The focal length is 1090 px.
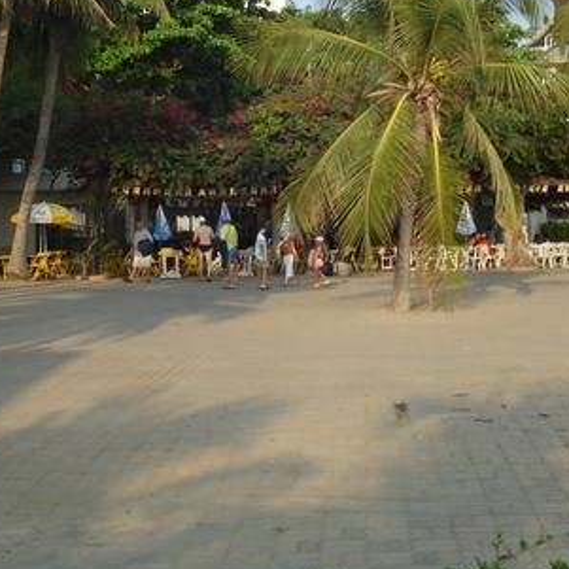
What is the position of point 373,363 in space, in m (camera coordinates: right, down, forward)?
(1.02, 0.90, 12.68)

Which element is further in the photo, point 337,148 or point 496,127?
point 496,127

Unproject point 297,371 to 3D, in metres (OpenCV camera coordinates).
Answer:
(0.15, 0.96, 12.27)

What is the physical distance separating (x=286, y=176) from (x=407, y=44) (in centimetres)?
1338

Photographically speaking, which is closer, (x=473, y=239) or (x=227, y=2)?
(x=473, y=239)

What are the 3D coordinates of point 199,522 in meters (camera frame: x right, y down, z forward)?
(-0.50, 1.38, 6.52)

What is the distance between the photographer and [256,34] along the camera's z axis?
57.2ft

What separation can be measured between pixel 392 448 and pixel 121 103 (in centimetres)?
2419

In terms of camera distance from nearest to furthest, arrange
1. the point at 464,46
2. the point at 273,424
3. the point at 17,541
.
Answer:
1. the point at 17,541
2. the point at 273,424
3. the point at 464,46

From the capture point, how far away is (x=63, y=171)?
3377cm

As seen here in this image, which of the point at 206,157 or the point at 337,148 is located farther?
the point at 206,157

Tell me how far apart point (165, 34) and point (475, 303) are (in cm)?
2369

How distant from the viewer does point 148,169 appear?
29.6m

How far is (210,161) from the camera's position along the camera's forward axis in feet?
99.4

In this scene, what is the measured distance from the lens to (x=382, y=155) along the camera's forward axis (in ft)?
52.7

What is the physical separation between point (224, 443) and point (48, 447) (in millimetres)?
1356

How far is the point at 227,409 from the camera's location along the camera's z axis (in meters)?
10.0

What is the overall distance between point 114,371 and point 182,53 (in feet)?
105

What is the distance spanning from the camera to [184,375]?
12147 mm

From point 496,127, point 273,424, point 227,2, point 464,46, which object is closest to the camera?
point 273,424

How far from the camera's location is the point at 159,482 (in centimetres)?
747

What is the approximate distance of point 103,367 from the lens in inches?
500

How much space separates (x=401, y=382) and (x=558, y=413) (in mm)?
2158
